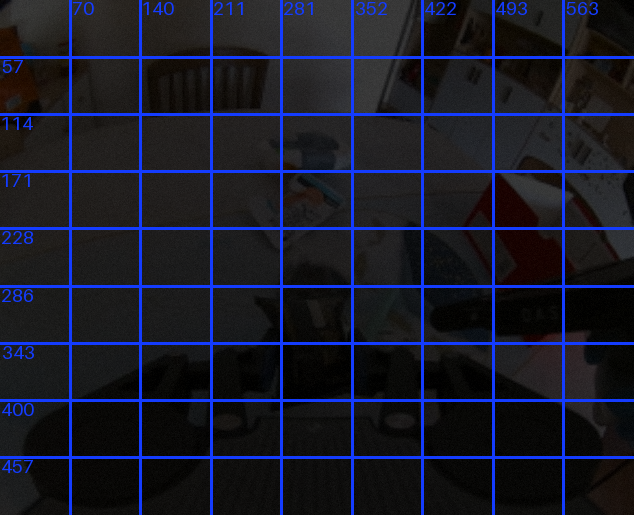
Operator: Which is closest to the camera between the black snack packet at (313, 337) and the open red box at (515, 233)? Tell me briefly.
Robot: The black snack packet is in front.
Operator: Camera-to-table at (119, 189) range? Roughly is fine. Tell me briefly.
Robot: 317 millimeters.
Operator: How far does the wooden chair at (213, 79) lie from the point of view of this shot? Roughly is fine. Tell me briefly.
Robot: The camera is 904 millimeters from the wooden chair at (213, 79).
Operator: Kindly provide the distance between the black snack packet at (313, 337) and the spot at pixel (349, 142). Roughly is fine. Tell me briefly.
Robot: Just about 448 millimeters.
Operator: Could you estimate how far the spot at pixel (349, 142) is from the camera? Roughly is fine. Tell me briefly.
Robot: I'd say 500 millimeters.
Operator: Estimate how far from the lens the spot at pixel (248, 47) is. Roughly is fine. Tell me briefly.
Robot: About 899 millimeters from the camera.
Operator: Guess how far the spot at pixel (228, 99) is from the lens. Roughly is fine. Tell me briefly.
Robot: It's roughly 988 millimeters from the lens.
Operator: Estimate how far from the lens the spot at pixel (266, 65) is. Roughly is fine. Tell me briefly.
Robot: Maybe 916 millimeters.
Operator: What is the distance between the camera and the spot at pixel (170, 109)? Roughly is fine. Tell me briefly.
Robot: The camera is 876 millimeters from the spot at pixel (170, 109).
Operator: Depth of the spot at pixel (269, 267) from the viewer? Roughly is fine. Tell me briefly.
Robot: 289 millimeters, roughly.
